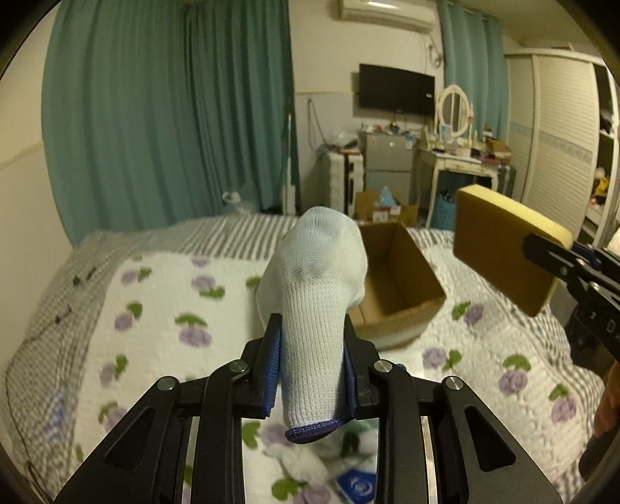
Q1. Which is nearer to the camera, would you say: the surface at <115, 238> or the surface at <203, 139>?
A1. surface at <115, 238>

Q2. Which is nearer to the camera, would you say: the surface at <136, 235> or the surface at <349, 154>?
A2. surface at <136, 235>

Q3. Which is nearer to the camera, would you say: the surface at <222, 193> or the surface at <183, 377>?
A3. surface at <183, 377>

